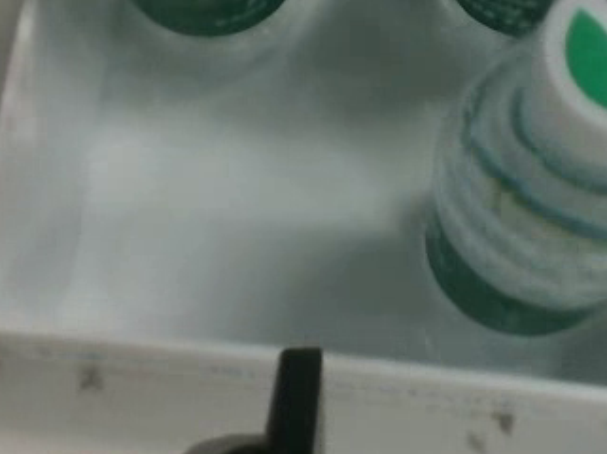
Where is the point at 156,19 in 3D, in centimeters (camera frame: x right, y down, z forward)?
(-4.7, -6.6, 36.7)

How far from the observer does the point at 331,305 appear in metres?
0.381

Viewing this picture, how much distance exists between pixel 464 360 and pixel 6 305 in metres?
0.144

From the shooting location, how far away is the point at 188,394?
0.380 m

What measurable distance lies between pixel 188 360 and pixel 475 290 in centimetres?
8.2

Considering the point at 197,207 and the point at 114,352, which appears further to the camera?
the point at 197,207

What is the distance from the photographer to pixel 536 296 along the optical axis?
0.282 m

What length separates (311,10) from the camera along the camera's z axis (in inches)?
16.05

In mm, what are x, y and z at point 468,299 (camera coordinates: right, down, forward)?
(47, 21, 323)

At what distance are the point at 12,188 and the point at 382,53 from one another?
142 mm

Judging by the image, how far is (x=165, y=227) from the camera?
391 millimetres

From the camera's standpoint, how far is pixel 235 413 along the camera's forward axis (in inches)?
14.83

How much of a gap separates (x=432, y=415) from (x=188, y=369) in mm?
80

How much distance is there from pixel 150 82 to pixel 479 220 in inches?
6.96

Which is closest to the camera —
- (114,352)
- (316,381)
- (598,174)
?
(316,381)

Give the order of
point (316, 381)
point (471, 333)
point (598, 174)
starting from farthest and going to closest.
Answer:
point (471, 333) > point (598, 174) > point (316, 381)

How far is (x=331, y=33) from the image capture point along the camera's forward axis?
40.5 cm

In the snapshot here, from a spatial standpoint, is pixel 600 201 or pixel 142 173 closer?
pixel 600 201

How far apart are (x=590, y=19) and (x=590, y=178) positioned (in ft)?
0.116

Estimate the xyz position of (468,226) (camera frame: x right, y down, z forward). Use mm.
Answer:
(39, 0, 271)

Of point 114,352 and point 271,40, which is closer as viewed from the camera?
point 114,352

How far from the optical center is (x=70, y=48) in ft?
1.188

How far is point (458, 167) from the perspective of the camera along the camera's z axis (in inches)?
10.36
